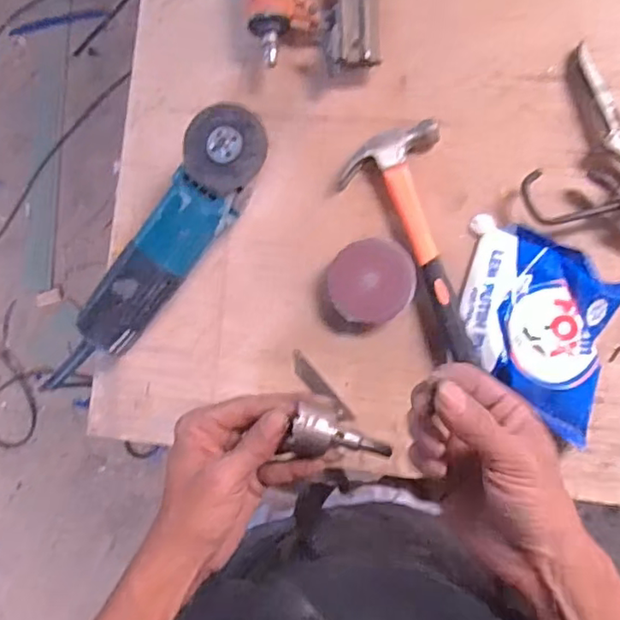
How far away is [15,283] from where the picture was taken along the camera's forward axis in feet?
4.652

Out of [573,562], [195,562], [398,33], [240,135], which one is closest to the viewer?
[573,562]

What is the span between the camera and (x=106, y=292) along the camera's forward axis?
0.546 meters

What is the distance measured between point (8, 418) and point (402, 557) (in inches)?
49.25

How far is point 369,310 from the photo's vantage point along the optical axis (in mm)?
551

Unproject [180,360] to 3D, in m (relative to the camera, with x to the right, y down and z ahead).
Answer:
(-0.130, 0.050, 0.593)

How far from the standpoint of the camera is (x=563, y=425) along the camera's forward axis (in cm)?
53.9

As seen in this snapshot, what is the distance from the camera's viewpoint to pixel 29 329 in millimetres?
1409

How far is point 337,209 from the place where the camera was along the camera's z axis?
58.4cm

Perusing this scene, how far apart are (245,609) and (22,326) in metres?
1.247

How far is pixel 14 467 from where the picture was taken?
1393mm

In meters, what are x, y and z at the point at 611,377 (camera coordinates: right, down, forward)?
(0.277, 0.062, 0.548)

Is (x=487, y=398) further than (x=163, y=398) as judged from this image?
No

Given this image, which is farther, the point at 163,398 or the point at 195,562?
the point at 163,398

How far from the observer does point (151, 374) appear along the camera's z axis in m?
0.596

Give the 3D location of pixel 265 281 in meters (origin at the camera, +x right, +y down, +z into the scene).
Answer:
(-0.044, -0.029, 0.587)

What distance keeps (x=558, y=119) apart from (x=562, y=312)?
0.612 feet

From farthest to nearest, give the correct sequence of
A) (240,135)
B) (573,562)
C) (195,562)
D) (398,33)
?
(398,33)
(240,135)
(195,562)
(573,562)

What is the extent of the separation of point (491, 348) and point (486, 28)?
311 mm

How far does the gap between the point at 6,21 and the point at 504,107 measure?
4.457 feet

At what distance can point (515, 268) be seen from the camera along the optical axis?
0.544m

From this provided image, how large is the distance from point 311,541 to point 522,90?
453 mm

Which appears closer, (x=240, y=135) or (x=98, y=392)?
(x=240, y=135)
